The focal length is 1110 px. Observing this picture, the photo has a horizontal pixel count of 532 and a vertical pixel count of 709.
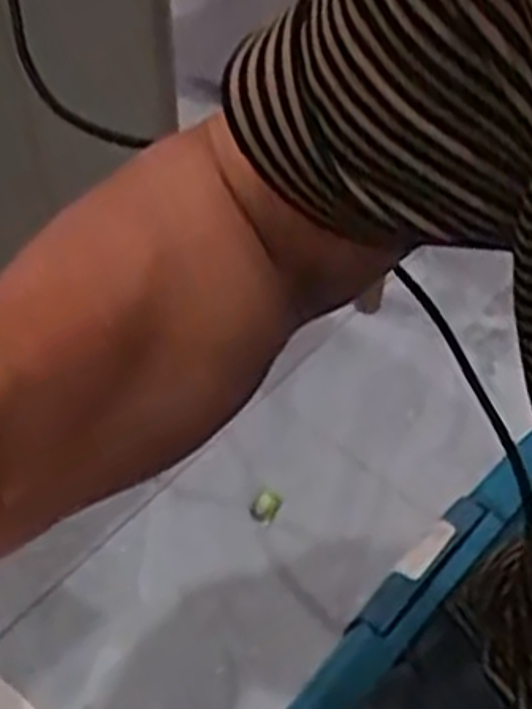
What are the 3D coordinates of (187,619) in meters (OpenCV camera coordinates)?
(-0.069, 0.233, 0.963)

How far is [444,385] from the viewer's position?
44.49 inches

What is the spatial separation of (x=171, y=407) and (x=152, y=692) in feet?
2.089

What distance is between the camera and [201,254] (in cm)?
37.2

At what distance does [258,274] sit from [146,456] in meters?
0.075

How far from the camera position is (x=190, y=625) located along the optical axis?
0.962 meters

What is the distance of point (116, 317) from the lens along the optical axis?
0.318 meters

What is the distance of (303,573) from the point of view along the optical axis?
3.292ft

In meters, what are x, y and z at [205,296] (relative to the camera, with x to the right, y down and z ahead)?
(-0.019, -0.018, 0.359)

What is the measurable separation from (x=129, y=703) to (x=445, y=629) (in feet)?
1.357

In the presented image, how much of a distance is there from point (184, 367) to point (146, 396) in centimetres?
2.4

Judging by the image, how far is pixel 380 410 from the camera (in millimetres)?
1094

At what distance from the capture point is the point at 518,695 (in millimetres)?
501

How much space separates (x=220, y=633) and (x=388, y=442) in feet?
0.839

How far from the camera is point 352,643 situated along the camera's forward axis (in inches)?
25.61

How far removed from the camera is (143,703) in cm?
92.4

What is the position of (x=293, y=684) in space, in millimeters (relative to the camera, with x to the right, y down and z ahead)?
(24, 288, 953)
